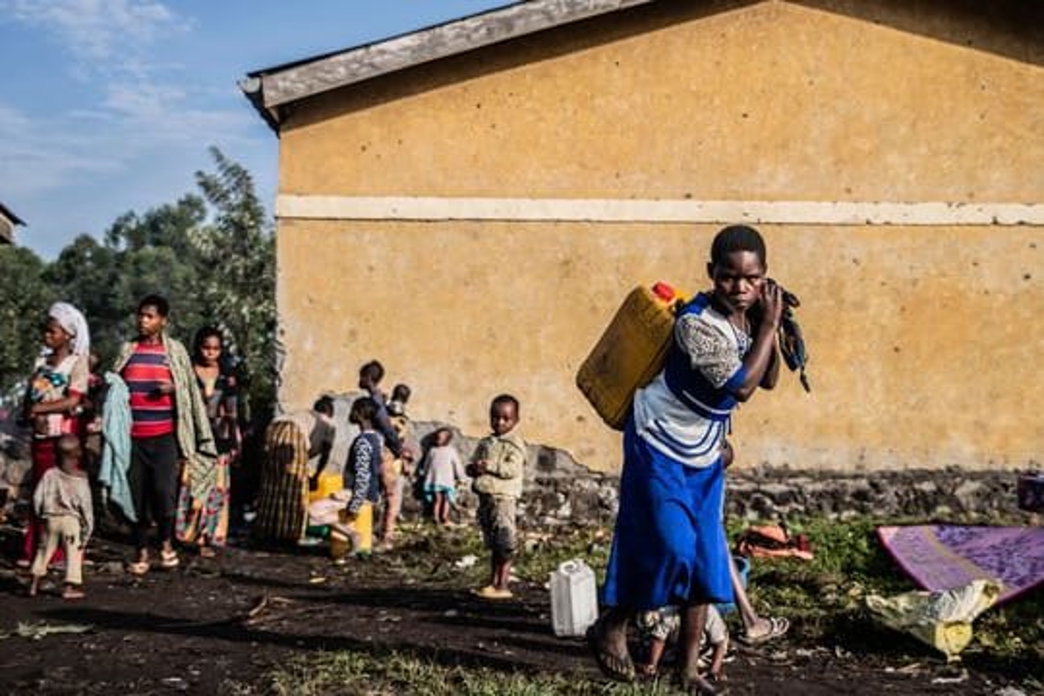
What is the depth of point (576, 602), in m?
5.621
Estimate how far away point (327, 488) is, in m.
9.539
